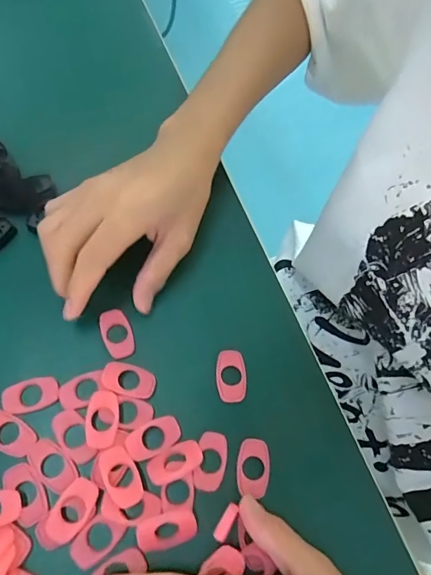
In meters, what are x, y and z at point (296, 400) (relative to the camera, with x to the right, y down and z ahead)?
(0.062, 0.087, 0.325)

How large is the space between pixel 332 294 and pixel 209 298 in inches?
4.74

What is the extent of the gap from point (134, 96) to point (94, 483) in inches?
21.56

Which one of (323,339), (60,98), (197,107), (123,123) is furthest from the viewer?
(123,123)

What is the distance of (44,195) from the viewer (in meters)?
0.310

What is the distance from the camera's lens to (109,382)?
25.5 cm

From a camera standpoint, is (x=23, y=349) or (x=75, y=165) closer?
(x=23, y=349)

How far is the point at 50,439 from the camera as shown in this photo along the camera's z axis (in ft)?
0.797

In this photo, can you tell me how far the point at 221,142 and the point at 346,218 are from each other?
0.390 feet

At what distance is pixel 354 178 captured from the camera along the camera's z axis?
0.327 meters

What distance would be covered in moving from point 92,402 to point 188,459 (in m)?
0.066

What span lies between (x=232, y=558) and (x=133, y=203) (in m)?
0.200

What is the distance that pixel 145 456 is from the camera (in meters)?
0.242

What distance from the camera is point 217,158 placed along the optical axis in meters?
0.297

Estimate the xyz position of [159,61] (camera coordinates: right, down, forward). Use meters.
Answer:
(-0.078, -0.312, 0.598)

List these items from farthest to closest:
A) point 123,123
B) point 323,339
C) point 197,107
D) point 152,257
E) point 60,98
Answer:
point 123,123 > point 60,98 > point 323,339 > point 197,107 > point 152,257

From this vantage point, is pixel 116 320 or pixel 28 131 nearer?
pixel 116 320

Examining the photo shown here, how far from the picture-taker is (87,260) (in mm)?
247

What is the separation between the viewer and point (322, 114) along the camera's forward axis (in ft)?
1.611

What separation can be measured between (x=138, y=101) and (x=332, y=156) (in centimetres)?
29.9

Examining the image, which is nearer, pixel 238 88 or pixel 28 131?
pixel 238 88

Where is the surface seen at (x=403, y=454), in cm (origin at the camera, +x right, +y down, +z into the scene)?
(15.3, 13.6, 34.6)

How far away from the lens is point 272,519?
0.734ft
